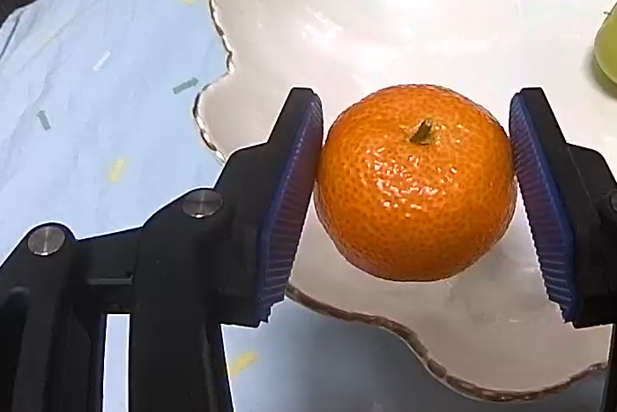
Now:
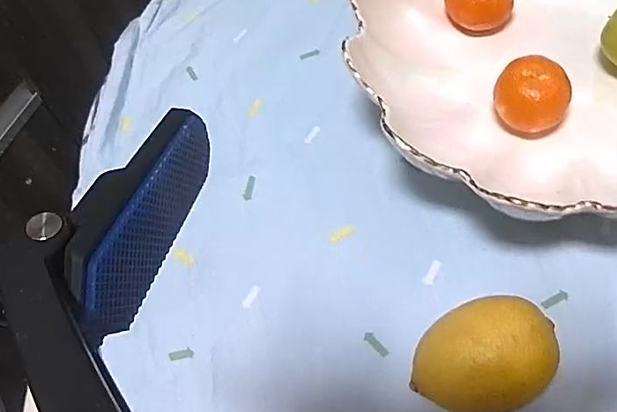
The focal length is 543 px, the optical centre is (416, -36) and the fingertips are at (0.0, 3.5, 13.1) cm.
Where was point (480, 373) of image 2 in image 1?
out of view
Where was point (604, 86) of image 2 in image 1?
[601, 115]
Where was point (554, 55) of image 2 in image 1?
[525, 67]
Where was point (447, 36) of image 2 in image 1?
[367, 51]
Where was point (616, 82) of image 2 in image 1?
out of view
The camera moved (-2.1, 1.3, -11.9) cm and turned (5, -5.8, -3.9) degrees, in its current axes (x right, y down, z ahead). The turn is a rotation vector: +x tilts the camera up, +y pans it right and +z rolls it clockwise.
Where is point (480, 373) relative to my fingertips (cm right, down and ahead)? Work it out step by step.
In image 1: out of view, so can't triangulate
Depth by eye ≈ 16.7 cm
Right of the camera ≈ 2.5 cm
Down from the camera ≈ 16.0 cm
Offset = (right, down, depth) − fingertips = (2.5, 16.0, 16.7) − (0.0, 3.5, 13.1) = (2.5, 12.5, 3.6) cm
Would the fingertips close on that exact spot? no
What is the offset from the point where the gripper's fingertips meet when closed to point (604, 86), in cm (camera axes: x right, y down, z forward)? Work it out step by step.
In image 1: (601, 115)
Lens distortion: significant, but it mostly cancels in the depth
Corrected for the turn = (601, 115) rotated by (-5, 5.8, 3.9) degrees = (658, 190)
Disparity in y = 190 − 86 = 104 px
Pixels from centre = 190 − (-36) = 226 px
Depth = (focal length × move down − pixels from centre × move ahead) ÷ disparity = (543 × 1.3 − 226 × (-11.9)) ÷ 104 = (705.9 − (-2689.4)) ÷ 104 = 3395.3 ÷ 104 = 32.6 cm
Right of the camera ≈ 12.1 cm
Down from the camera ≈ 7.8 cm
Offset = (right, down, depth) − fingertips = (12.1, 7.8, 32.6) − (0.0, 3.5, 13.1) = (12.1, 4.3, 19.5) cm
Would the fingertips close on that exact spot? no
